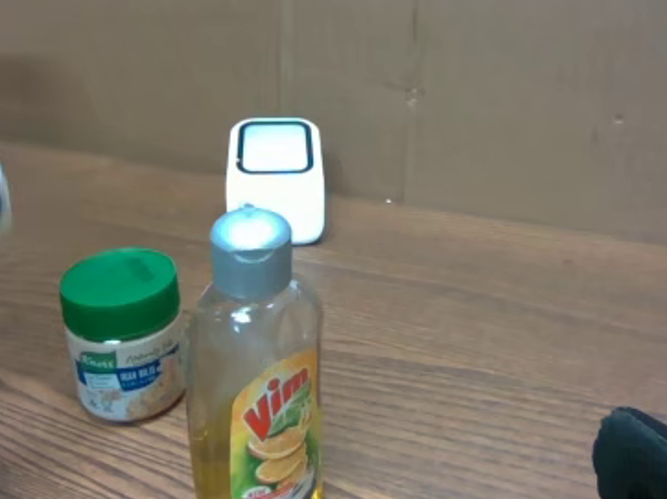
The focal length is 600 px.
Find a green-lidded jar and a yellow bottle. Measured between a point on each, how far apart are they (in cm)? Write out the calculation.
Green-lidded jar: pixel (118, 286), depth ≈ 33.4 cm
Yellow bottle: pixel (253, 356), depth ≈ 22.8 cm
Gap across the image ≈ 8.7 cm
Depth gap = 33.4 − 22.8 = 10.6 cm
Distance = √(gap across the image² + depth gap²) = √(8.7² + 10.6²) = 13.7 cm
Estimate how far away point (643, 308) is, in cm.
46.6
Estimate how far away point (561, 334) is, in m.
0.436
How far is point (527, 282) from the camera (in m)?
0.501
